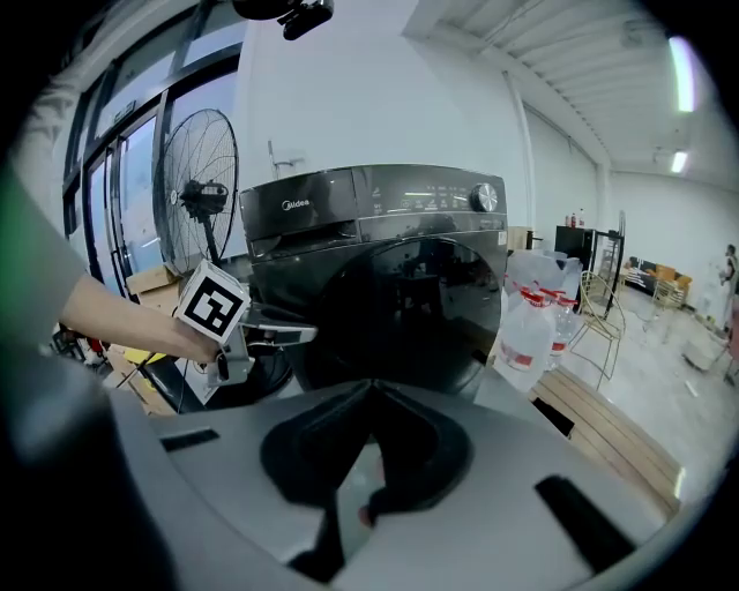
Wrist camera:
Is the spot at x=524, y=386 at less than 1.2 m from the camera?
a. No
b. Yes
b
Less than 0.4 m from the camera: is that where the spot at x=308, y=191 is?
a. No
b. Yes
b
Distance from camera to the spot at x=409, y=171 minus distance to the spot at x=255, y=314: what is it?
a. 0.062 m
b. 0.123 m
a
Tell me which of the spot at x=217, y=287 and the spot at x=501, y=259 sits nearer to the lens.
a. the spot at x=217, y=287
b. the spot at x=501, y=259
a
